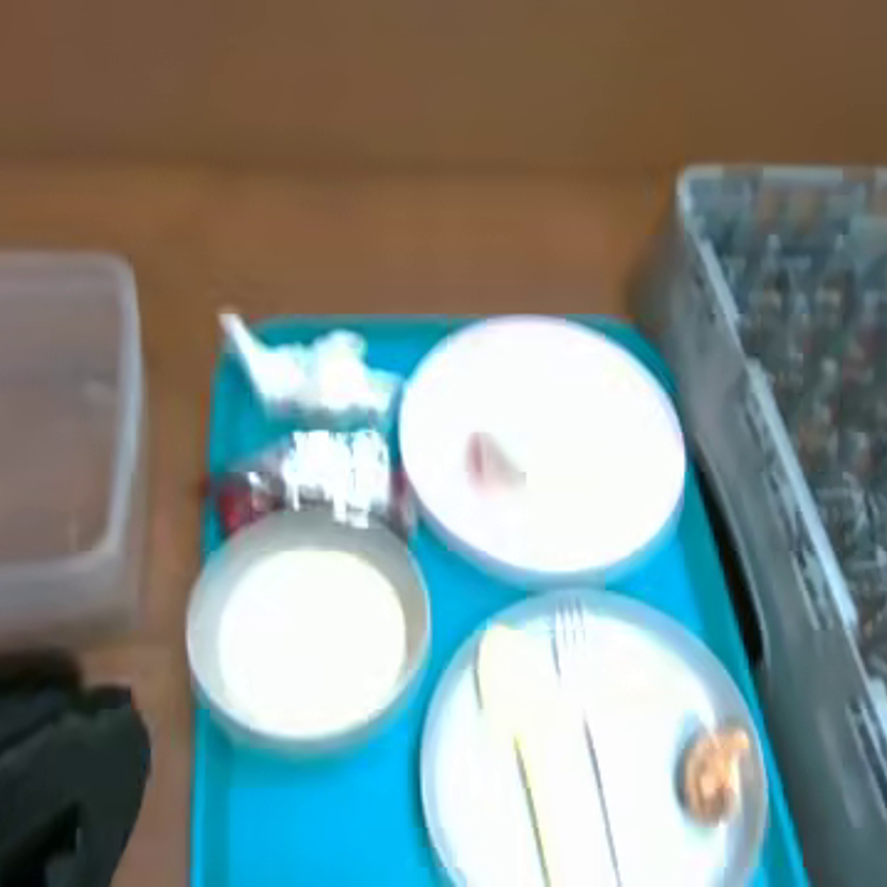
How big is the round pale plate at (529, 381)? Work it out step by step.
Physical size ~ 18.4 cm
Edge pixels: (401, 449), (683, 449)
Size in the image = 683 - 401 = 282 px
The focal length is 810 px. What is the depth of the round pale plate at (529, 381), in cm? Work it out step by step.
Depth = focal length * physical size / size in the image = 810 * 18.4 / 282 = 52.9 cm
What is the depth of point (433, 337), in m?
0.558
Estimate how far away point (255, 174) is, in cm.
61.8
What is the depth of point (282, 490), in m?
0.437
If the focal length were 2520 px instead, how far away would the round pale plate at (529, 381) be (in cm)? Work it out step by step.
Depth = focal length * physical size / size in the image = 2520 * 18.4 / 282 = 164.4 cm
